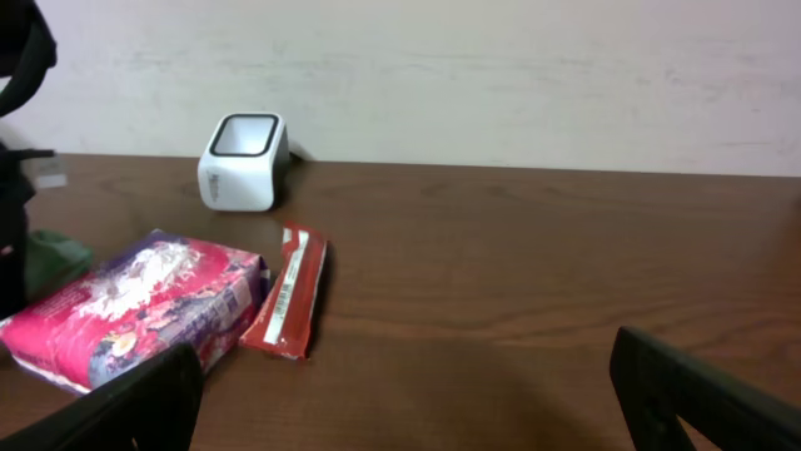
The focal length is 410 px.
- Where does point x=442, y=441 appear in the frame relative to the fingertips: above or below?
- Below
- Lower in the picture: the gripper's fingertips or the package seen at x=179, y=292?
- The gripper's fingertips
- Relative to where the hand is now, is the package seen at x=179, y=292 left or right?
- Left
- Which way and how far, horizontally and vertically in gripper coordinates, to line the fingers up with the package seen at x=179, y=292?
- 151 millimetres to the left and 88 millimetres down
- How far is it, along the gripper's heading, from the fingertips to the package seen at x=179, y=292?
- Around 161 millimetres
